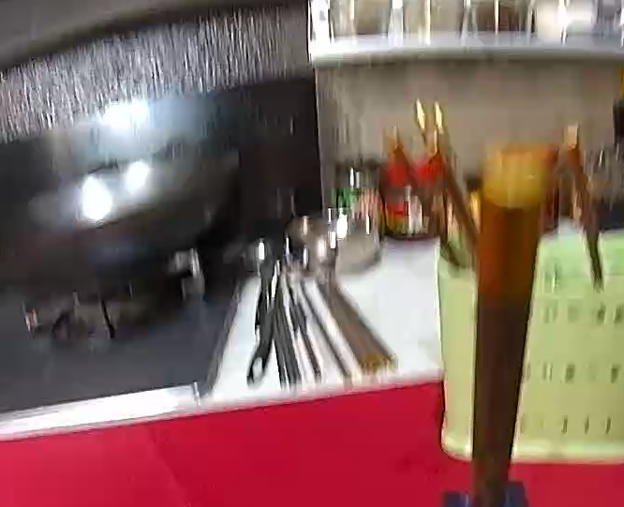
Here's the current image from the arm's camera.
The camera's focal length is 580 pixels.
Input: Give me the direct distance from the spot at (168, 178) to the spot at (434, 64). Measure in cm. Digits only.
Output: 40.4
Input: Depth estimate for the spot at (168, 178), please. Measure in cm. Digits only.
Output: 79.0
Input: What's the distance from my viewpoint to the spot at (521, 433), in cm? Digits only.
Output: 34.5
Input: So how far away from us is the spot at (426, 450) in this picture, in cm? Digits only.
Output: 37.4
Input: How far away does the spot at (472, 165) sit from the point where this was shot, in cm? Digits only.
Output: 84.6
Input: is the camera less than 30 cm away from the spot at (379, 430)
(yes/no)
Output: No
